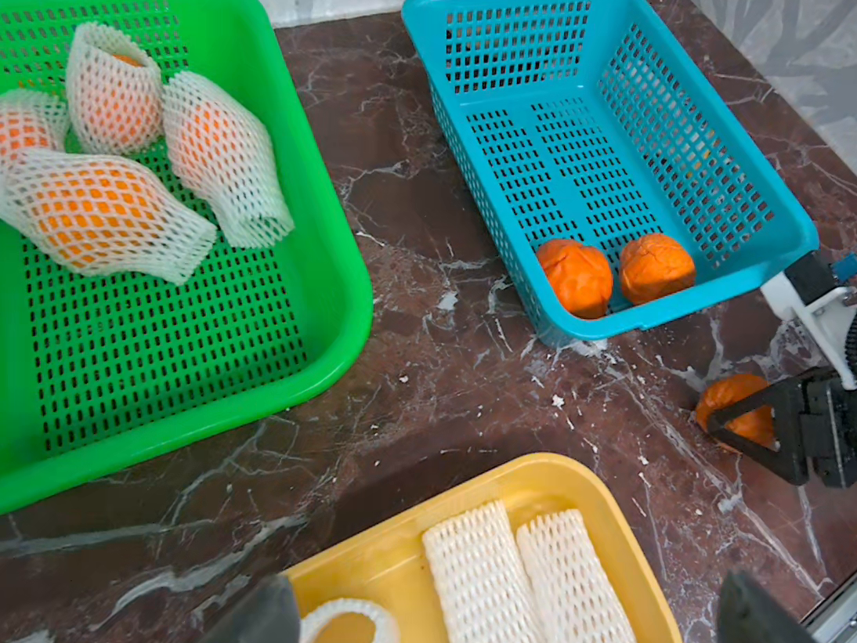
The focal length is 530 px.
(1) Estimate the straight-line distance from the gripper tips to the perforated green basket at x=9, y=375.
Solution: 0.420 m
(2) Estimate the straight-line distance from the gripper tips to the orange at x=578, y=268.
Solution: 0.331 m
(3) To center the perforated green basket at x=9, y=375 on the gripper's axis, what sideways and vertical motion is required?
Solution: left 0.331 m, down 0.111 m
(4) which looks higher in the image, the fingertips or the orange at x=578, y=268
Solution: the orange at x=578, y=268
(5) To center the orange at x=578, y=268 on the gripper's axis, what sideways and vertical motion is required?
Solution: right 0.058 m, down 0.075 m
